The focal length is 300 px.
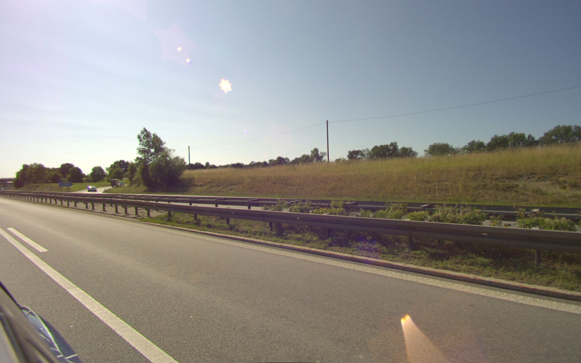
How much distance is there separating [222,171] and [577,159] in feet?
158

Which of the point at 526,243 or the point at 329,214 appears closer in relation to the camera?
the point at 526,243

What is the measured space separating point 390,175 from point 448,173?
4.85 meters

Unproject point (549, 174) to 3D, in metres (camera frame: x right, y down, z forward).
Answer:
(17.66, -0.37, 20.28)

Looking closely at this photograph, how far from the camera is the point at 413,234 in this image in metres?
5.64

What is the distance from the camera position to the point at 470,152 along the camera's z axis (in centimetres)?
2764

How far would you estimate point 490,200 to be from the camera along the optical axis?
2009cm

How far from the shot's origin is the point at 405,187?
25.0 m

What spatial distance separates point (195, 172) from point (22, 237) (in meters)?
52.2

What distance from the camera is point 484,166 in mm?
23355

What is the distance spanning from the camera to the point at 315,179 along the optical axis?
110 feet

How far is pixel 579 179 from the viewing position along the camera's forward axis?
61.9 ft

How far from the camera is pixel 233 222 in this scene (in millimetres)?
10405

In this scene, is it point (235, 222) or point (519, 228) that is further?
point (235, 222)

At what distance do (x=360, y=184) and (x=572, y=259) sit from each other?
23870 mm

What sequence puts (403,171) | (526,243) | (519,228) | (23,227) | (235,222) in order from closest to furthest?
(526,243)
(519,228)
(235,222)
(23,227)
(403,171)

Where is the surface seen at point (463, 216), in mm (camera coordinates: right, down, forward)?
(3148, 626, 5346)

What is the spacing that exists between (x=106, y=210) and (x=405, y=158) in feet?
91.9

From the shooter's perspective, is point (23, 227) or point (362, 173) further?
point (362, 173)

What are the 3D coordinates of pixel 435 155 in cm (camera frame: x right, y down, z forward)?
(1531, -244, 3083)

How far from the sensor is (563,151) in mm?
22307

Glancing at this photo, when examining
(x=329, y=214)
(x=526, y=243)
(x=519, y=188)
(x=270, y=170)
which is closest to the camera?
(x=526, y=243)

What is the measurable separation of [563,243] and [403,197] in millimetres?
20257
